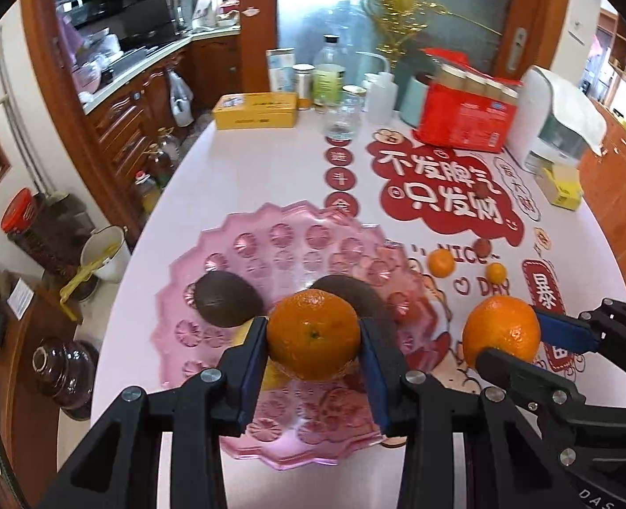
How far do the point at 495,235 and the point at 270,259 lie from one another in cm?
39.8

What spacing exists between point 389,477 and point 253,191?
44.9cm

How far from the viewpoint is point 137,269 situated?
0.338 meters

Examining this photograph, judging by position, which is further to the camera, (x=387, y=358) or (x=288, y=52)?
(x=288, y=52)

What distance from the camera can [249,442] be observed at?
185mm

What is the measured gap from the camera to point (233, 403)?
0.232 ft

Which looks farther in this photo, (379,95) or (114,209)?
(114,209)

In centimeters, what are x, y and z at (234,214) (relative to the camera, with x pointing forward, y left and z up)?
(30.9, 9.2, 4.7)

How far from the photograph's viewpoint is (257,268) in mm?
324

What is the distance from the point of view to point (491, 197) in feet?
1.568

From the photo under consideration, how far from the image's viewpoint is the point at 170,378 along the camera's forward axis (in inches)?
8.08

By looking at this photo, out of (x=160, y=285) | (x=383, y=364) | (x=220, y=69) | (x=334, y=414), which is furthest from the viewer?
(x=220, y=69)

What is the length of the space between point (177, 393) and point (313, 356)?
5.2 centimetres

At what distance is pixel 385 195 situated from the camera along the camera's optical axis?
44.8 centimetres

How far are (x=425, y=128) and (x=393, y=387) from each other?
0.608 m

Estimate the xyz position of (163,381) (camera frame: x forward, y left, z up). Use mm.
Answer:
(198, 133, -114)

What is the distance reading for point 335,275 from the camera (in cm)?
31.3

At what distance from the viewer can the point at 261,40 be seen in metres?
0.518

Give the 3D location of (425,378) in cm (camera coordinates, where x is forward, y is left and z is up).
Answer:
(7.6, -3.7, -4.0)

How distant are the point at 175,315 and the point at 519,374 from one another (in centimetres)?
28.6

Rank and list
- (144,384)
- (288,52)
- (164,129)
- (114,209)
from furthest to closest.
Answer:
(164,129), (114,209), (288,52), (144,384)

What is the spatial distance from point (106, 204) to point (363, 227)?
1.228m

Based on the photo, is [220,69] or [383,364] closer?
[383,364]
